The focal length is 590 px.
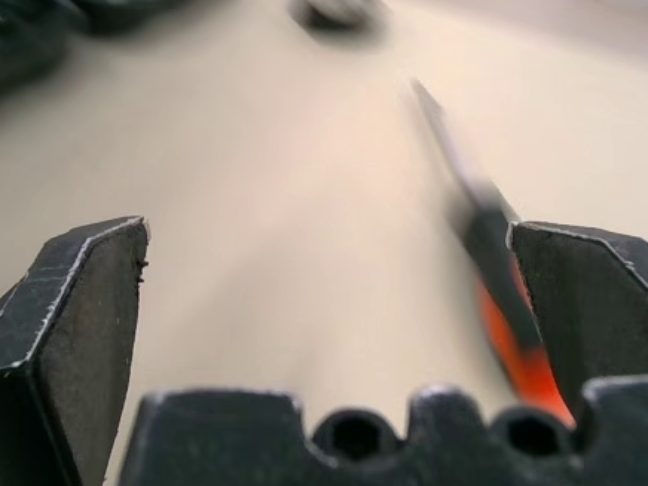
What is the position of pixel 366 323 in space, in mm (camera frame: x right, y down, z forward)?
(14, 26, 196)

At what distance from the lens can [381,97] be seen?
0.300 m

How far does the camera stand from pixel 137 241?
10.0 centimetres

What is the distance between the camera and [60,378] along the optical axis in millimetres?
63

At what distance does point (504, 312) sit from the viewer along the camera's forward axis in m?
0.202

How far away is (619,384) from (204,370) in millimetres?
135

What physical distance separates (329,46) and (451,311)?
186mm

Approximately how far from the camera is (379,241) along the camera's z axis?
0.225 m

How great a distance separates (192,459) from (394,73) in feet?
0.977

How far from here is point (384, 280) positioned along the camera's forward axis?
21.2 cm

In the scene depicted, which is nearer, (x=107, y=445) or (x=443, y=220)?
(x=107, y=445)

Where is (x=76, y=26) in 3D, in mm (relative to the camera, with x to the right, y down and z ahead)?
(-125, -110, 286)

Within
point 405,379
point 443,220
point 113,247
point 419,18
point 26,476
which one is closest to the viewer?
point 26,476

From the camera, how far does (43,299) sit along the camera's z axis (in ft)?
0.215

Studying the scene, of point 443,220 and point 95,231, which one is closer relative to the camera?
point 95,231

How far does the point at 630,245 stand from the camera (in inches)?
3.09

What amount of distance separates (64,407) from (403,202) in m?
0.193

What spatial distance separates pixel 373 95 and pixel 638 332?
9.59 inches

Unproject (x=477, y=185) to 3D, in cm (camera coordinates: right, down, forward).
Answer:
(6.7, -2.6, 25.9)

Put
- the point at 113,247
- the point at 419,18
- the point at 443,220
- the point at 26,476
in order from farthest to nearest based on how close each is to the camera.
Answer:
the point at 419,18, the point at 443,220, the point at 113,247, the point at 26,476

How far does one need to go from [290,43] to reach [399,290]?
6.98 inches

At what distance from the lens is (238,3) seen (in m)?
0.349

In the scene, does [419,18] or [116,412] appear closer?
[116,412]
